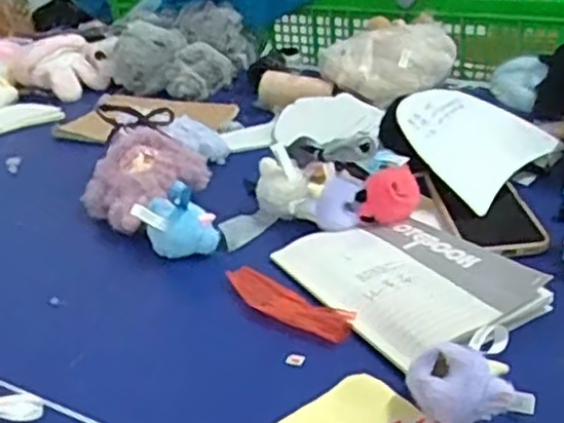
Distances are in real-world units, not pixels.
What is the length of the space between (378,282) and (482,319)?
89 mm

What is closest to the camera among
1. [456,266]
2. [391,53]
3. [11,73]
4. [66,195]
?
[456,266]

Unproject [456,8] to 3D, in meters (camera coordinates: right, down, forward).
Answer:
(0.254, -0.295, 1.051)

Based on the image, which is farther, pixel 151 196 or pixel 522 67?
pixel 522 67

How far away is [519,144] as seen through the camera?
0.777 m

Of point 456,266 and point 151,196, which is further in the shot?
point 151,196

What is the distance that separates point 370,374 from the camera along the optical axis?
0.508 meters

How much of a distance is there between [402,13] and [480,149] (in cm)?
37.6

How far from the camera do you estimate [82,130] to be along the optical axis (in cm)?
93.4

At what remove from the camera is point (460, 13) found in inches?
41.75

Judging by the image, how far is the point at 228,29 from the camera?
1104 millimetres

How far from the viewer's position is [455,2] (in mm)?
1039

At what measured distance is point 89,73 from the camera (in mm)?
1124

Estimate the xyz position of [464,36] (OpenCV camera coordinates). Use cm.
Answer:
(27.6, -26.5, 109.2)

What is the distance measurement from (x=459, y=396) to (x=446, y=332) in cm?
9.1

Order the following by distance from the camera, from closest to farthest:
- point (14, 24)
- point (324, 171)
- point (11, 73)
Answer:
point (324, 171)
point (11, 73)
point (14, 24)

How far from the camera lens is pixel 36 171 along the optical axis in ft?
2.857

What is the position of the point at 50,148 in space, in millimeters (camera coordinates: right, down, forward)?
(-290, -79, 930)

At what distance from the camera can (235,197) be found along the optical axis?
0.791 metres

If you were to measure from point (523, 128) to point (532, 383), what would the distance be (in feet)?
1.238

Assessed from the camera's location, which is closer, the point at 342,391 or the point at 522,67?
the point at 342,391

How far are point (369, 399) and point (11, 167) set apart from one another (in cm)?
57.7

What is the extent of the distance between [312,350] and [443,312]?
0.102 meters
